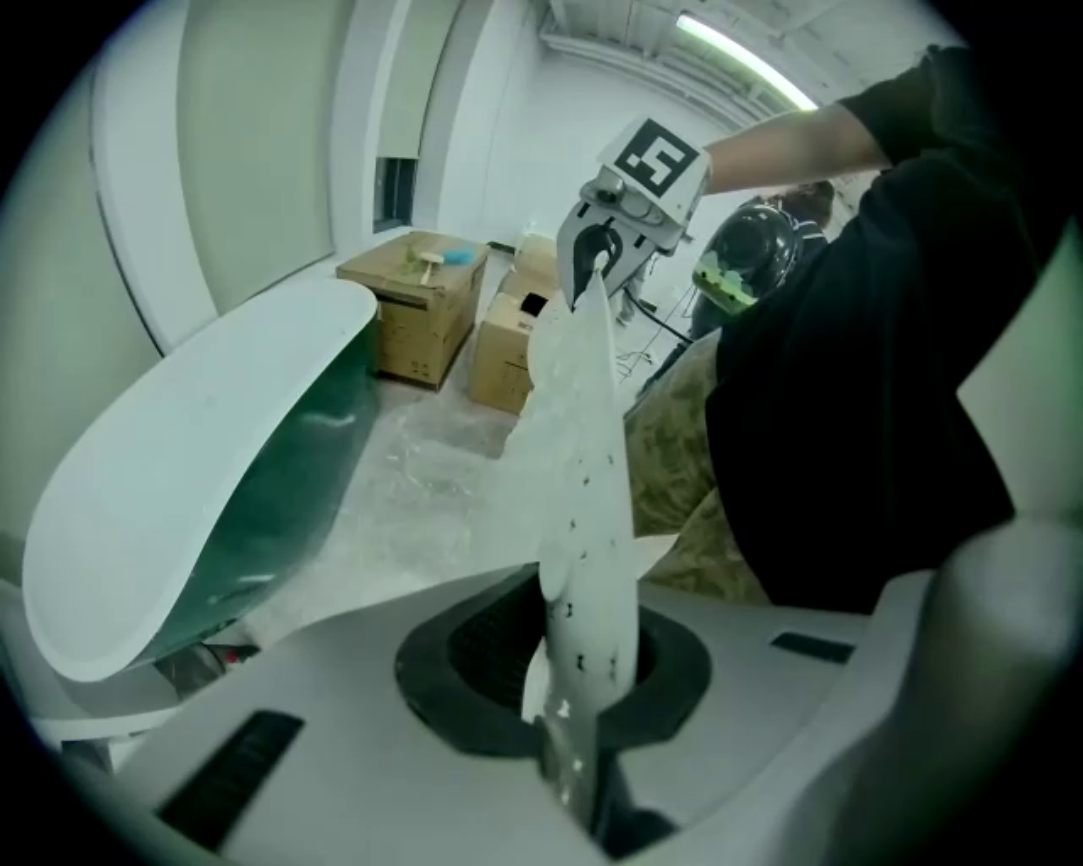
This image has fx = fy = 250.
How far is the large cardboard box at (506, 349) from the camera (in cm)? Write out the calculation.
Real size: about 50.9 cm
Endpoints: (496, 406), (516, 298)
Apparent size = sqrt((516 - 496)^2 + (406 - 298)^2) = 110 px
Depth = focal length * real size / apparent size = 250 * 50.9 / 110 = 115.7 cm
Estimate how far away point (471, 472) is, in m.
1.025
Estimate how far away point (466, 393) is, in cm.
128.4
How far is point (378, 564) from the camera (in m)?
0.706
